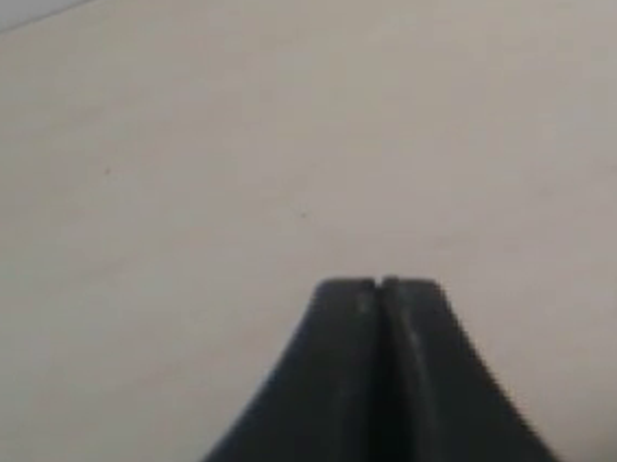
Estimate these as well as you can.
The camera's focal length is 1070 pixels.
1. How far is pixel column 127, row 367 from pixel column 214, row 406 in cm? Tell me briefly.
distance from pixel column 127, row 367 to pixel column 214, row 406 is roughly 5.1 cm
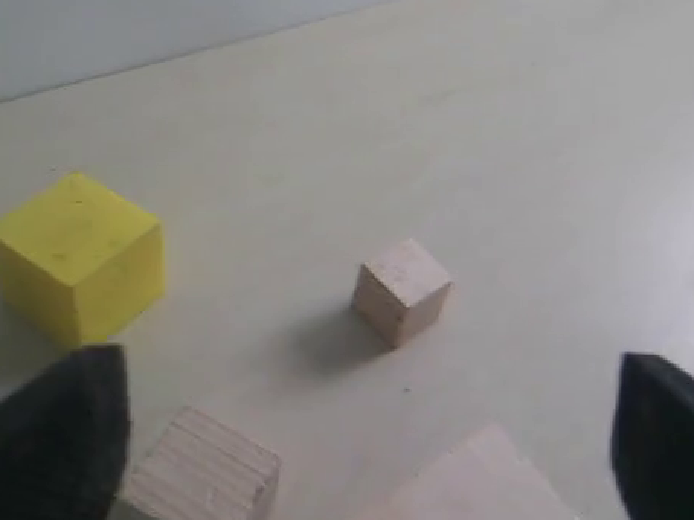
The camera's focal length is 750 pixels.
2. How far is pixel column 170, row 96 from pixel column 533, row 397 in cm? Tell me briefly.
distance from pixel column 170, row 96 to pixel column 533, row 397 is roughly 34.1 cm
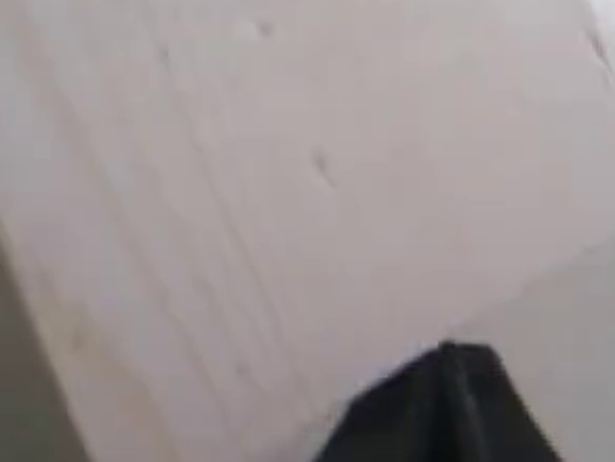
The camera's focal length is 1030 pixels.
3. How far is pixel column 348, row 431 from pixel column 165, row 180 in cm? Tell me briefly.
distance from pixel column 348, row 431 to pixel column 165, row 180 is roughly 2.8 cm
